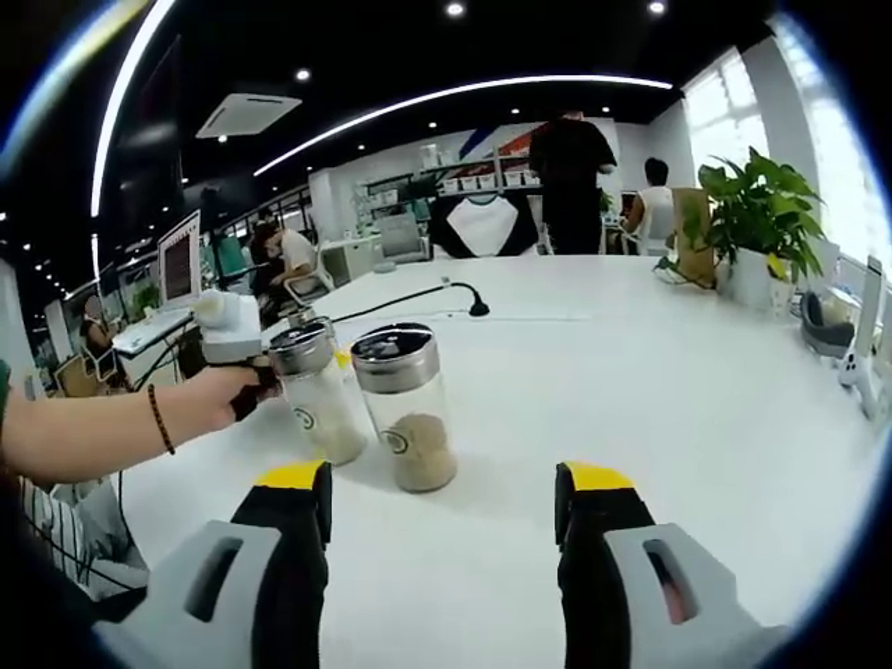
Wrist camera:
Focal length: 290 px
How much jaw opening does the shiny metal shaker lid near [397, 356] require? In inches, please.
1.9
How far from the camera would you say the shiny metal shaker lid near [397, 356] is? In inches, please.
6.2
